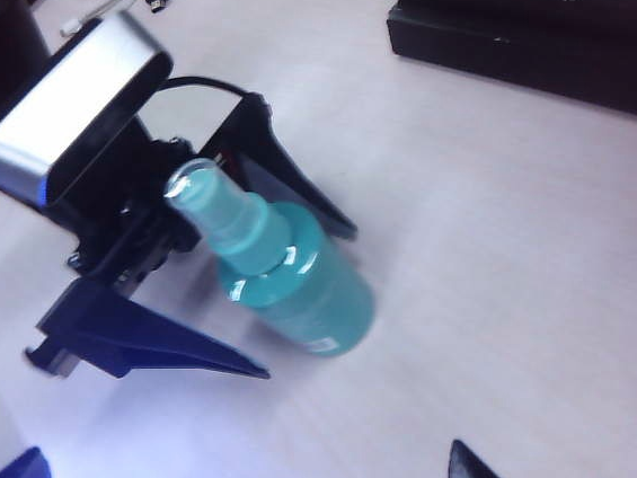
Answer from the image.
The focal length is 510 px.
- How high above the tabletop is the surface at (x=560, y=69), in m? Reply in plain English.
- Its height is 0.018 meters.
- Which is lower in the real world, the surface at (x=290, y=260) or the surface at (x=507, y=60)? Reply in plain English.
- It's the surface at (x=507, y=60).
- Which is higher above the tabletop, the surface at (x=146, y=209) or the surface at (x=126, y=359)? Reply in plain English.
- The surface at (x=146, y=209) is higher.
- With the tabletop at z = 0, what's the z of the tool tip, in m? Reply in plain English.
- The drop is 0.140 meters.
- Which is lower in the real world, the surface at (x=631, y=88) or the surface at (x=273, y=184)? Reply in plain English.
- It's the surface at (x=631, y=88).
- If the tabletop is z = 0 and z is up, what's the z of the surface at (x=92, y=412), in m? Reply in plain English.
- Its height is 0.000 meters.
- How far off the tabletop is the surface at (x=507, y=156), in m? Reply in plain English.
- It's 0.000 meters up.
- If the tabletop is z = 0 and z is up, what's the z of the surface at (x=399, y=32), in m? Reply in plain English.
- Its height is 0.020 meters.
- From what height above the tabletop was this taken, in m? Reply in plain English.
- It's 0.228 meters up.
